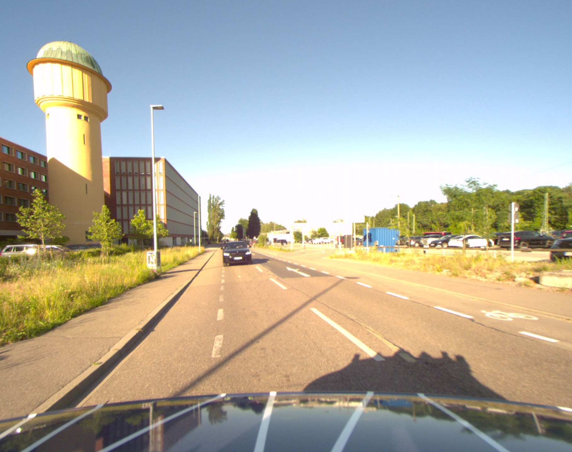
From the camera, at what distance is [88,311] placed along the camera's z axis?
692 centimetres

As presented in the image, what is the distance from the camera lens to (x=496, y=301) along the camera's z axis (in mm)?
7791

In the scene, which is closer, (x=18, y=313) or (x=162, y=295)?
(x=18, y=313)

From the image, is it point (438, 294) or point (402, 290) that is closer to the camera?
point (438, 294)

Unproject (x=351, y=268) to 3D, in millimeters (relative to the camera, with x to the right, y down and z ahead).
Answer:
(3826, 2505, 16848)

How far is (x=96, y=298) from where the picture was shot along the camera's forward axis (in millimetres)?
7713

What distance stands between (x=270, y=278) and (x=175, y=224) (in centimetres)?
6633

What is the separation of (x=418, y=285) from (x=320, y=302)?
15.7 feet

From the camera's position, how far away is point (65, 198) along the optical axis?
48.8 m

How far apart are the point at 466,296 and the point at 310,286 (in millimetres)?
4788

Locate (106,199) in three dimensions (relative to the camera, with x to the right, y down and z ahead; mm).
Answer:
(-40488, -5885, 63765)

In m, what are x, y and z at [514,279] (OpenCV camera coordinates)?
(7.62, 1.81, 9.84)

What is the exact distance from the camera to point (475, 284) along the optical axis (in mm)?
10272

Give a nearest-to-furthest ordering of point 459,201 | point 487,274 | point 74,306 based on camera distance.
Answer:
point 74,306 < point 487,274 < point 459,201

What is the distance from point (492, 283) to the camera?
32.6ft

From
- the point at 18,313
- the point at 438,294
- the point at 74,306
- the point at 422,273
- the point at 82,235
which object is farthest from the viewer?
the point at 82,235

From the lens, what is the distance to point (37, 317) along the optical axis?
5982mm

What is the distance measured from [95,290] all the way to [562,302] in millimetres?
12985

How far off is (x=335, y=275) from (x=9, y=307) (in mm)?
11503

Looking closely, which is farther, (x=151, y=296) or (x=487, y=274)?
(x=487, y=274)

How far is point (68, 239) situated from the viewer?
147 feet

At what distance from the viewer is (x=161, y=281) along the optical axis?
1289cm

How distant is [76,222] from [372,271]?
53.7 m
